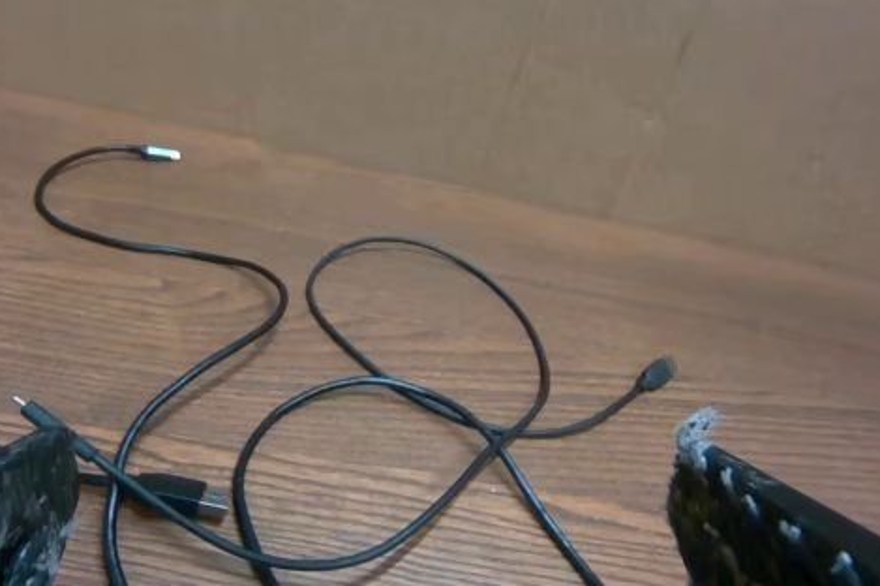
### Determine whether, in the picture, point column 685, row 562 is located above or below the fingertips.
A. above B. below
B

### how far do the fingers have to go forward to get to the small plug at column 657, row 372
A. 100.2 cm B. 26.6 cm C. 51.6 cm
B

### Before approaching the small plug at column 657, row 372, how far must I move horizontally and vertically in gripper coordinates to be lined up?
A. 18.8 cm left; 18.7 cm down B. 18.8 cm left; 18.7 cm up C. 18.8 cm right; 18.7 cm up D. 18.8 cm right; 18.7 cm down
D

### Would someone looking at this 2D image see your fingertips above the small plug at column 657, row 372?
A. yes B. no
B

